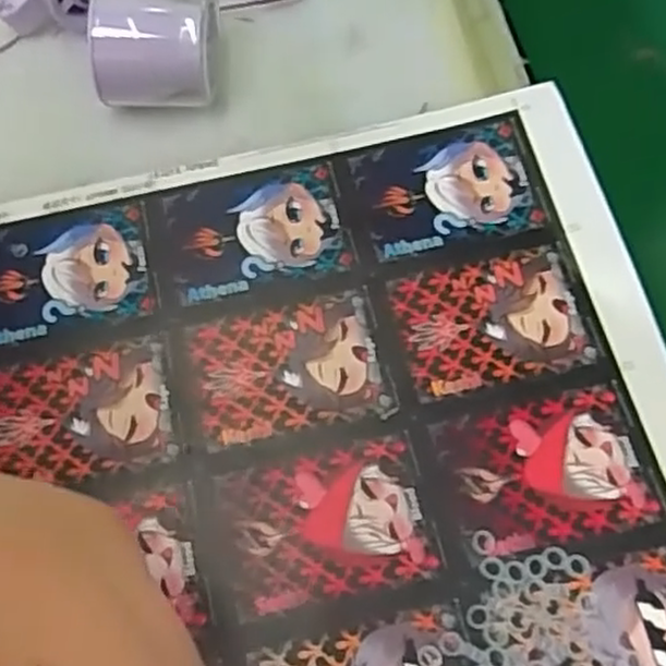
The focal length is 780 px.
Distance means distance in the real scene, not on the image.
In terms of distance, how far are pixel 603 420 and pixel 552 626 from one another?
0.085 metres

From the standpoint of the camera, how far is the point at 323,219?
36.5cm

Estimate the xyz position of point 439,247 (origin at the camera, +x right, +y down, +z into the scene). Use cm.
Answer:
(4.9, -4.0, 36.1)

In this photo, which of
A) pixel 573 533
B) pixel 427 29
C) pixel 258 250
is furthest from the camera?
pixel 427 29

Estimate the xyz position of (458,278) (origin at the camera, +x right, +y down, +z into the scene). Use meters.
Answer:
(0.057, -0.025, 0.356)

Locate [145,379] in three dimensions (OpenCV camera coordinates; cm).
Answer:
(-8.2, 2.0, 33.8)

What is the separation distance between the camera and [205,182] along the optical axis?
0.369 meters

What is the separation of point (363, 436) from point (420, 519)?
4.0cm

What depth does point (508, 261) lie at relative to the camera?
358 mm

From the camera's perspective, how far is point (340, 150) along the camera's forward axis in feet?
1.232

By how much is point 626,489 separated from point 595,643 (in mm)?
60

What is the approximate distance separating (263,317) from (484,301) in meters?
0.099

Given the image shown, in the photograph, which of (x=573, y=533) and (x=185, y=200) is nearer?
(x=573, y=533)

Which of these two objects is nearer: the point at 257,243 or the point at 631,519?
the point at 631,519

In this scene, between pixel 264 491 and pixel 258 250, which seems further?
pixel 258 250

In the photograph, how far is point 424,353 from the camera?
13.62 inches

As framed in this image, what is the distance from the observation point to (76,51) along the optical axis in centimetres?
39.2

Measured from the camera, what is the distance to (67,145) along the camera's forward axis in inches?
14.85

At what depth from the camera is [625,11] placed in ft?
4.575

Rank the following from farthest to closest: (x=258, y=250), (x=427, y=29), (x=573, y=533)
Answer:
1. (x=427, y=29)
2. (x=258, y=250)
3. (x=573, y=533)

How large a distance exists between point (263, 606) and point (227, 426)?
0.072m

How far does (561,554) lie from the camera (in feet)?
1.039

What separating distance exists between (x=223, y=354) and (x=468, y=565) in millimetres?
131
